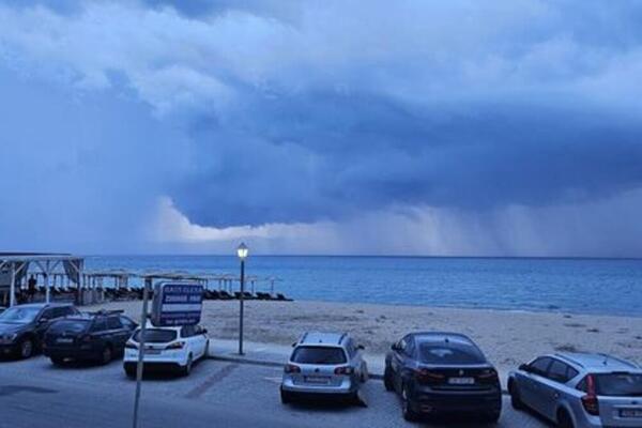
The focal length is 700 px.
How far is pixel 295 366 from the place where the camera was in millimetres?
14844

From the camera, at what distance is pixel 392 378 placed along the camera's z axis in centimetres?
1664

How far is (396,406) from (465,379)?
9.30ft

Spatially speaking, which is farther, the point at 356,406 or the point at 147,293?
the point at 356,406

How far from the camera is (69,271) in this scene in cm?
4991

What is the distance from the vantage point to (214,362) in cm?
2152

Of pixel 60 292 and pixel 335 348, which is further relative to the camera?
pixel 60 292

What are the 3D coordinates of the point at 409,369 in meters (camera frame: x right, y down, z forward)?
(1.72, 3.03, 13.71)

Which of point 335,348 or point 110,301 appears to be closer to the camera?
point 335,348

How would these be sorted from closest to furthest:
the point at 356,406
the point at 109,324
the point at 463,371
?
the point at 463,371
the point at 356,406
the point at 109,324

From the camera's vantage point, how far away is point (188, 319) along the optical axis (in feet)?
35.8

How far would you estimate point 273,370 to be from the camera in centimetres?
2014

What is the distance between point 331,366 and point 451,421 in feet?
8.68

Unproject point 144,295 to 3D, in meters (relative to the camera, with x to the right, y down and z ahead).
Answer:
(-2.14, 0.99, 8.55)

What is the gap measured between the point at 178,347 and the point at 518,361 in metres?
11.8

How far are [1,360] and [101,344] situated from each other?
3.41 metres

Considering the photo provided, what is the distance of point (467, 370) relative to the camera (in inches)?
513

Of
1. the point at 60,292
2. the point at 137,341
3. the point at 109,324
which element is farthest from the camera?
the point at 60,292

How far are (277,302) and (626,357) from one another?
43.0 meters

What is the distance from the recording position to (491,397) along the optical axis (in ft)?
42.6

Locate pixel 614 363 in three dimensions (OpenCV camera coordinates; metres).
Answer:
(5.17, 2.63, 12.40)

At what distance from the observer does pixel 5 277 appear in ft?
140

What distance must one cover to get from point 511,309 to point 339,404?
63.6 meters
